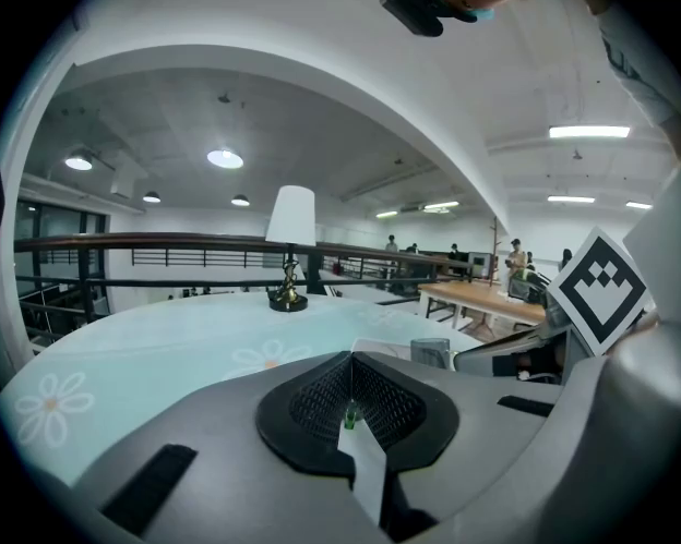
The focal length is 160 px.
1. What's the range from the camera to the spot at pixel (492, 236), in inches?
Around 145.7 inches
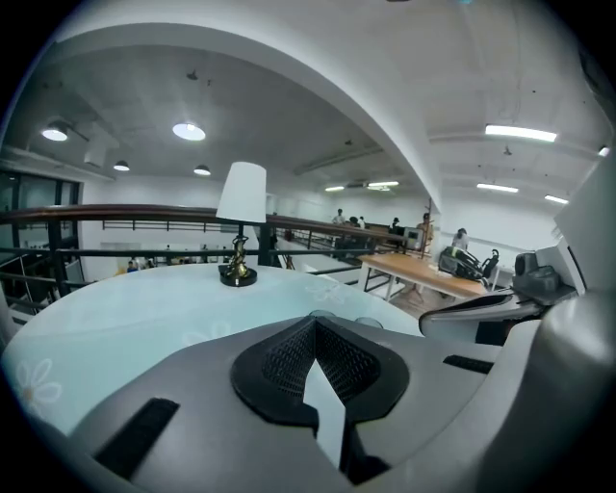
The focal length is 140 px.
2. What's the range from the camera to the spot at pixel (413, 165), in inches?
Around 74.8 inches
